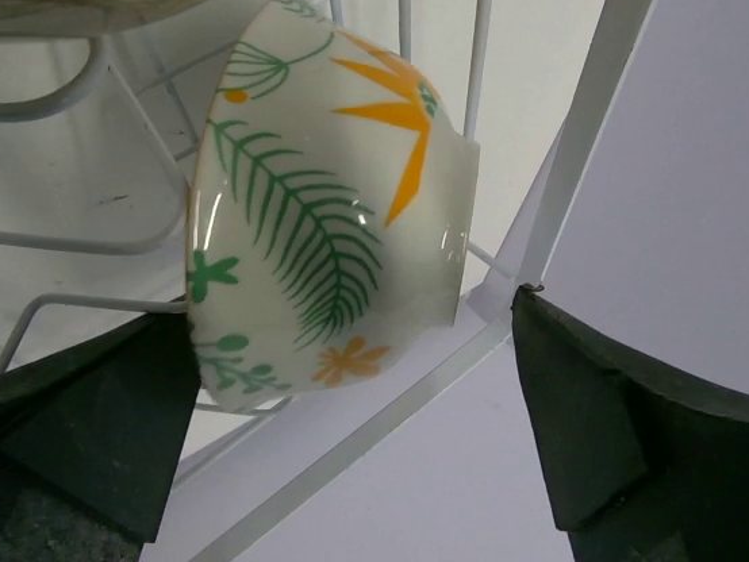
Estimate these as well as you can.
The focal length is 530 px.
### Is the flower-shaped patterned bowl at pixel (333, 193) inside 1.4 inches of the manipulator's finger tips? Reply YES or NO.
NO

